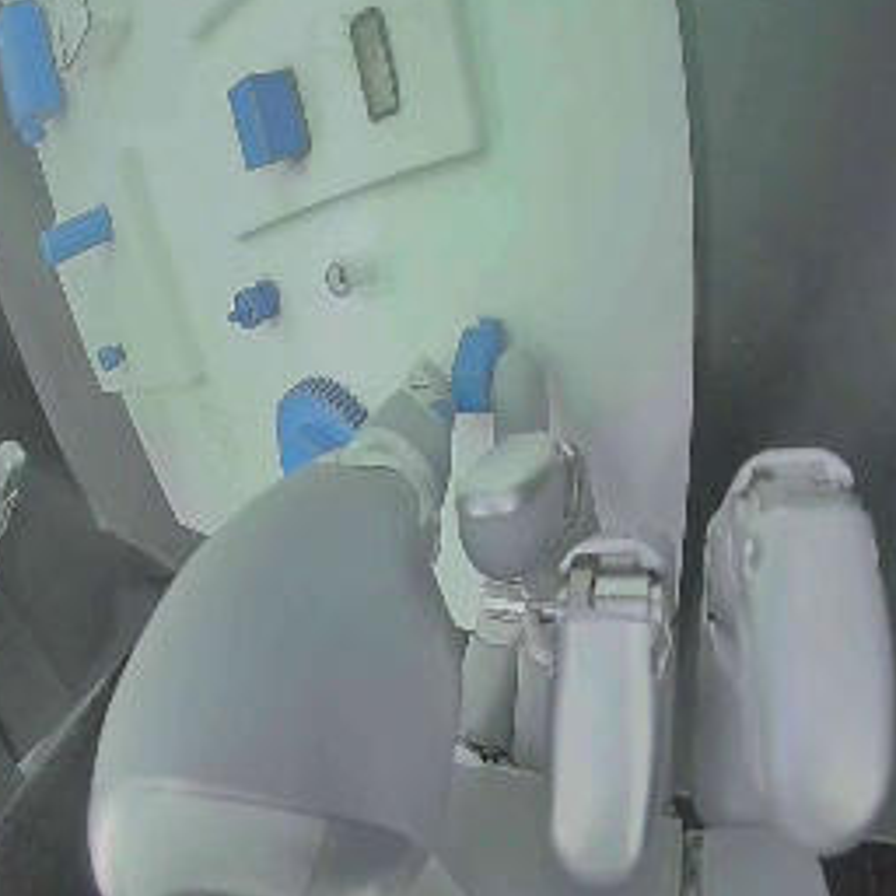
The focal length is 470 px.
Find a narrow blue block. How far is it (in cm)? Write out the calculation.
Location: (267, 113)
Opposite edges: (257, 74), (279, 159)
Size in pixels = sqrt((279 - 257)^2 + (159 - 74)^2) = 88 px
Physical size ≈ 2.3 cm
Distance from the camera = focal length * physical size / size in pixels = 470 * 2.3 / 88 = 12.3 cm
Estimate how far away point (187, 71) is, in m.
0.146
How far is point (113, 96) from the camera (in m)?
0.174
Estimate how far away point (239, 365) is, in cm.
22.1
